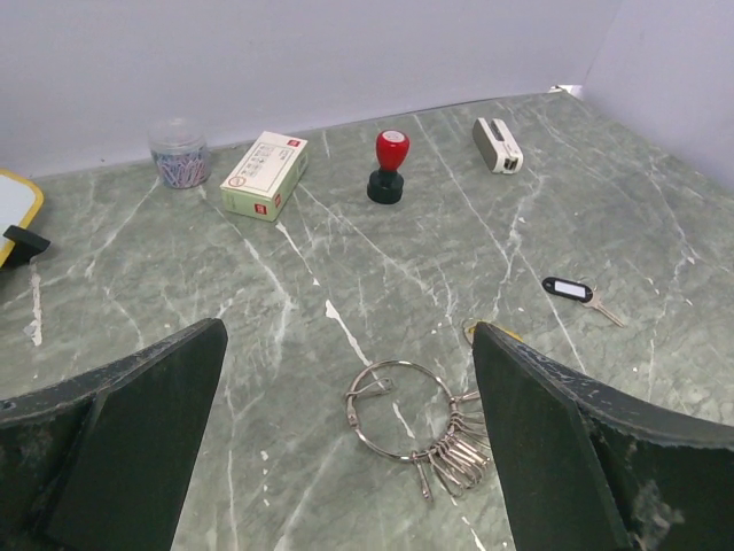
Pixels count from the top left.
The surface at (295,424) closer than 8in to the lens? (Y/N) -> N
Tell me how far into the scene the surface at (17,332) sits, measured from the camera. Report lengths in inches. A rough figure will do. Just the number. -> 14
Find the distance between the surface at (295,424) and the surface at (17,332). Report lengths in inches. A rough figure will do. Just the number. -> 9
